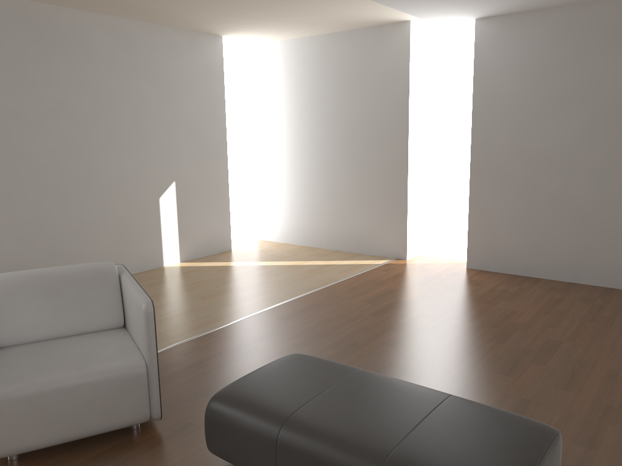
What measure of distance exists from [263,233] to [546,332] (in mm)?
4337

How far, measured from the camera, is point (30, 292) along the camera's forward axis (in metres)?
2.82

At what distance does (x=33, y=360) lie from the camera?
255 centimetres

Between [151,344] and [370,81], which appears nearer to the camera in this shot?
[151,344]

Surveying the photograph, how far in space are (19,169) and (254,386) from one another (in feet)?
11.5

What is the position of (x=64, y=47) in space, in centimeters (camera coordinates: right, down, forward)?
(-224, -169, 490)

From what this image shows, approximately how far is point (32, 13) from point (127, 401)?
12.3 feet

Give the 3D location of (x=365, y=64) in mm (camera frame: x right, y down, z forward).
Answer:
(620, -1907, 6072)

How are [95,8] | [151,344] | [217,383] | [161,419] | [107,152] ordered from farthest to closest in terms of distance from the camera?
1. [107,152]
2. [95,8]
3. [217,383]
4. [161,419]
5. [151,344]

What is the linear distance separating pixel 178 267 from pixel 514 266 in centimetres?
356

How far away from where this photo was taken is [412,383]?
2338mm

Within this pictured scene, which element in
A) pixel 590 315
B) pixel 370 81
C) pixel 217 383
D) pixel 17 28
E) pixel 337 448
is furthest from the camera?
pixel 370 81

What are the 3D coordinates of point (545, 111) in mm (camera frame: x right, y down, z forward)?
(2179, -1133, 5013)

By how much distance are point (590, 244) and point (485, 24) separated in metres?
2.32

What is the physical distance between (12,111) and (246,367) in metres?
3.11

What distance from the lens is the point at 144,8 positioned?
196 inches

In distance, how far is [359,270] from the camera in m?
5.67

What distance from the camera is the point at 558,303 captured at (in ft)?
14.7

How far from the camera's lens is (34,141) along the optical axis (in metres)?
4.76

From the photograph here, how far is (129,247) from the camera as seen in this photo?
18.5 feet

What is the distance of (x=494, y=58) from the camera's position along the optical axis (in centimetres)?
522

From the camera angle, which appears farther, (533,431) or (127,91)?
(127,91)

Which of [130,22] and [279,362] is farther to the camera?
[130,22]
